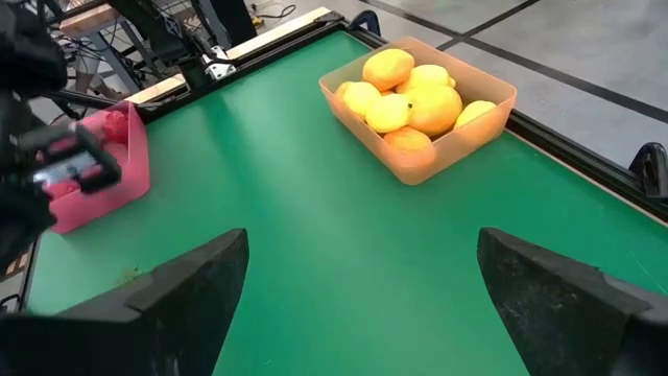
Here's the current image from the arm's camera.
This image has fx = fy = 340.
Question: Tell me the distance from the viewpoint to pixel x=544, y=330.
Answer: approximately 7.7 centimetres

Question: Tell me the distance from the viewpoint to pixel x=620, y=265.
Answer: approximately 33.0 centimetres

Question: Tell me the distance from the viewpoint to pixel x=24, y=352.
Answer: approximately 4.0 centimetres

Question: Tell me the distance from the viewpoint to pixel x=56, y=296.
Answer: approximately 49.0 centimetres

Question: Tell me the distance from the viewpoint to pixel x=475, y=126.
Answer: approximately 42.9 centimetres

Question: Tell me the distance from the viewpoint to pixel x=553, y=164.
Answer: approximately 42.5 centimetres

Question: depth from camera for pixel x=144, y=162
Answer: approximately 63.5 centimetres

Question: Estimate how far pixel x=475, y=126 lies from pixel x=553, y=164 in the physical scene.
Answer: approximately 10.8 centimetres

